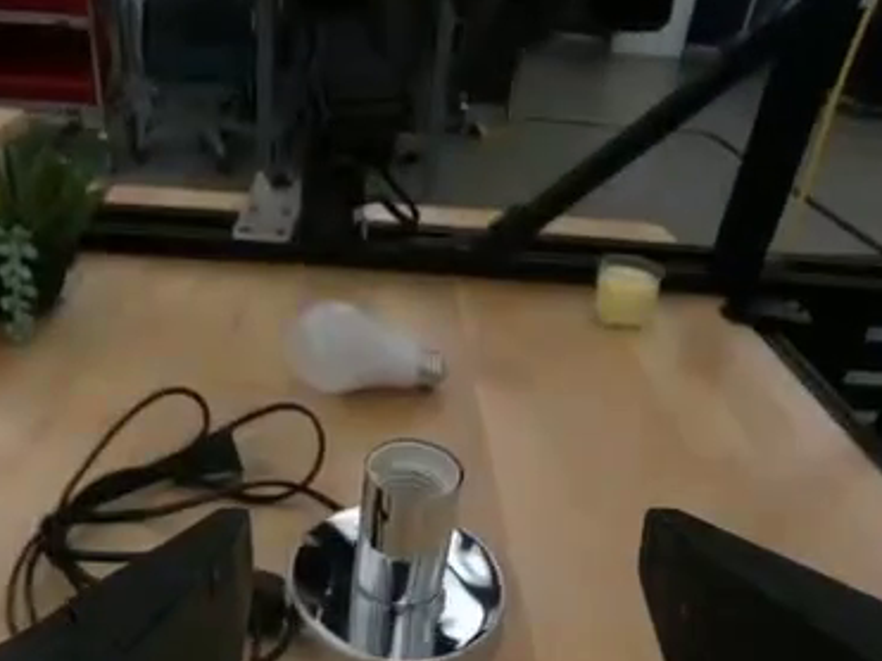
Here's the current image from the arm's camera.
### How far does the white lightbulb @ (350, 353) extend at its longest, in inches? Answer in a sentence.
The longest visible dimension of the white lightbulb @ (350, 353) is 3 in.

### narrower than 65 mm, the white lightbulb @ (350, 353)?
Yes.

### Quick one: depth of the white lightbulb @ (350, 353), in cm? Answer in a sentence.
The white lightbulb @ (350, 353) has a depth from the camera of 48 cm.

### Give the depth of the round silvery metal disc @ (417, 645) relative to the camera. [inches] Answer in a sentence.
Measured from the camera, the round silvery metal disc @ (417, 645) is 12 in away.

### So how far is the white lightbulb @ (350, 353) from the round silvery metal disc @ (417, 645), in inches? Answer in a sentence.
Going straight from the white lightbulb @ (350, 353) to the round silvery metal disc @ (417, 645) covers 9 in.

